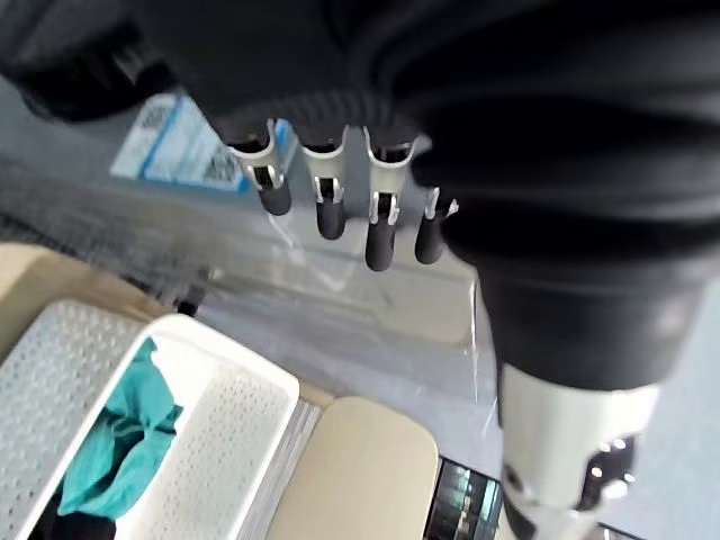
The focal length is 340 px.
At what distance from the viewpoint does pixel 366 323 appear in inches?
13.84

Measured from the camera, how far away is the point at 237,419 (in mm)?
454

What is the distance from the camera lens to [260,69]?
0.06 meters

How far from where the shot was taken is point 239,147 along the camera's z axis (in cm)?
11.8

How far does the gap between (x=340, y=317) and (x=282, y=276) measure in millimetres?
104

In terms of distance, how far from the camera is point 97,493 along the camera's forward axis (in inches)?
11.75

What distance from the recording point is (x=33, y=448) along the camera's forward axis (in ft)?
0.78

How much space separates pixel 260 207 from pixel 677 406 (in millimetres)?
708

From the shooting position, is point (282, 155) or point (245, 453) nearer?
point (282, 155)

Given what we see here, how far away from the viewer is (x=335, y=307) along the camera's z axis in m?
0.33

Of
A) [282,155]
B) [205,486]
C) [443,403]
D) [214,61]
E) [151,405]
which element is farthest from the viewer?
[443,403]

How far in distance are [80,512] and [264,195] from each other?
36.3 centimetres

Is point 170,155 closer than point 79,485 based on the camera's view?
Yes

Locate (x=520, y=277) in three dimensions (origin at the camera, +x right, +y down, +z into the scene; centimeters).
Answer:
(2.1, 0.0, 4.8)

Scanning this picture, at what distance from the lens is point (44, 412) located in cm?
25.2

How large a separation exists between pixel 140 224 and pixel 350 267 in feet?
0.65

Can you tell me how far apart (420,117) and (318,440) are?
54.1 cm

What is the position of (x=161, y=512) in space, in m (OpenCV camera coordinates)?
(-0.256, 0.287, 0.414)

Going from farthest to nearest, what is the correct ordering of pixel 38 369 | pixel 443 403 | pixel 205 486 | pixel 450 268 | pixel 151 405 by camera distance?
1. pixel 443 403
2. pixel 205 486
3. pixel 151 405
4. pixel 38 369
5. pixel 450 268

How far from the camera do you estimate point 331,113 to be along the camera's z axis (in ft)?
0.23

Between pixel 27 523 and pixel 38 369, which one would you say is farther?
pixel 38 369

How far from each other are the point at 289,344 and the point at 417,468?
397 millimetres

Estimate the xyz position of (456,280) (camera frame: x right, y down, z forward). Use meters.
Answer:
(0.044, 0.001, 0.175)
